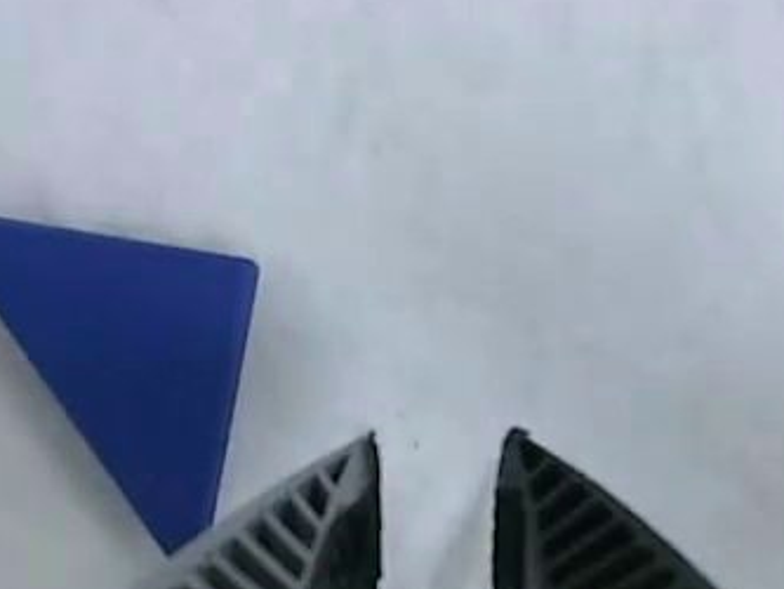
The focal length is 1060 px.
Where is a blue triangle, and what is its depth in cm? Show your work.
Pixel: (125, 333)
Edge pixels: (48, 385), (228, 257)
Size in the image = √((228 − 48)² + (385 − 257)²) = 221 px
Actual size ≈ 3.0 cm
Distance = focal length × actual size / size in the image = 1060 × 3.0 / 221 = 14.4 cm
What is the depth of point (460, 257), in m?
0.157
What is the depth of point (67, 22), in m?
0.158
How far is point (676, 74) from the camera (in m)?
0.161
